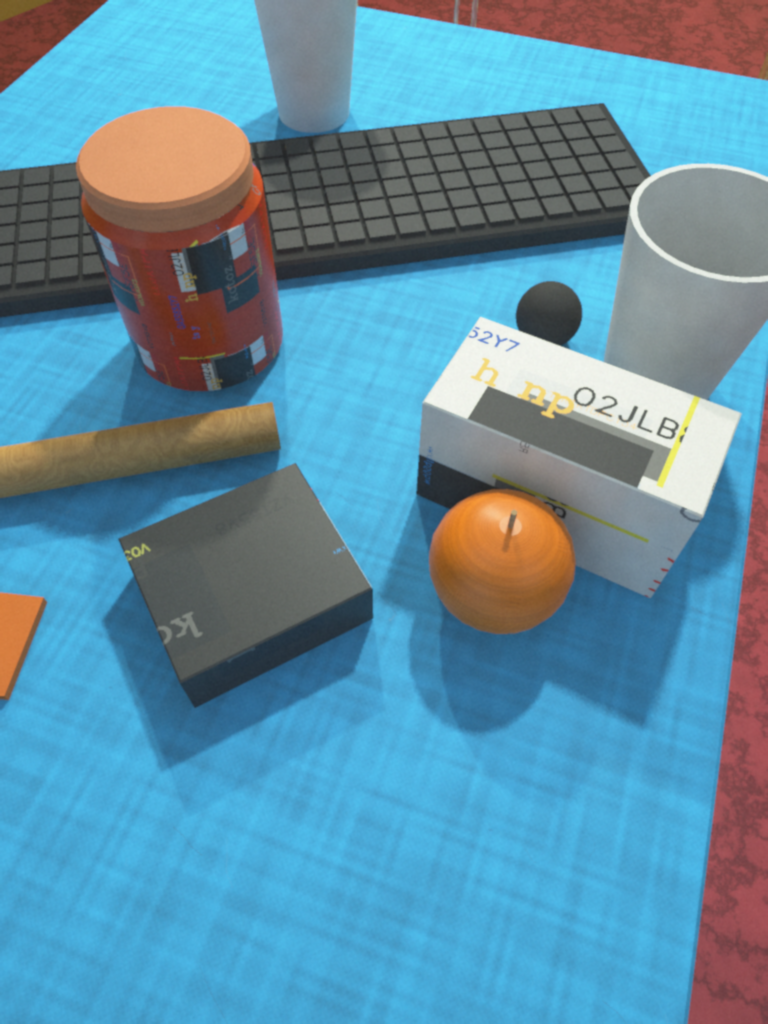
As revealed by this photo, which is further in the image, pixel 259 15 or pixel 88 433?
pixel 259 15

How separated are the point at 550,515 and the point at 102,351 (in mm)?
276

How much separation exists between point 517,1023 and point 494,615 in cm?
14.3

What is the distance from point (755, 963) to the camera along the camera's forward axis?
1014 millimetres

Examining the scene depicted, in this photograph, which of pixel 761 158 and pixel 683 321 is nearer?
pixel 683 321

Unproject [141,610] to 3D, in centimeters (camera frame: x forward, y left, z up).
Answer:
(35.5, 11.1, -4.5)

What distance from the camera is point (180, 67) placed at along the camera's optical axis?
61.0cm

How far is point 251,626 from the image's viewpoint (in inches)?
12.49

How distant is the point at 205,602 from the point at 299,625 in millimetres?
41

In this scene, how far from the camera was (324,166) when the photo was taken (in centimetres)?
51.2

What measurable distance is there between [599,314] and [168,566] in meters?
0.29

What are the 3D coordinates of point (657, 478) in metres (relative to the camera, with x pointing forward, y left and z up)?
(0.310, -0.109, 0.013)

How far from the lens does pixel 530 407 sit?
0.33m

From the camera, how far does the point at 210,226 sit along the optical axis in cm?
34.5

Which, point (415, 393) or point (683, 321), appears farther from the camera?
point (415, 393)

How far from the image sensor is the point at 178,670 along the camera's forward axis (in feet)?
1.01

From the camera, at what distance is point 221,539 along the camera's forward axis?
0.34 m

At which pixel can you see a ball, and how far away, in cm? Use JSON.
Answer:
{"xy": [550, 312], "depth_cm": 41.7}
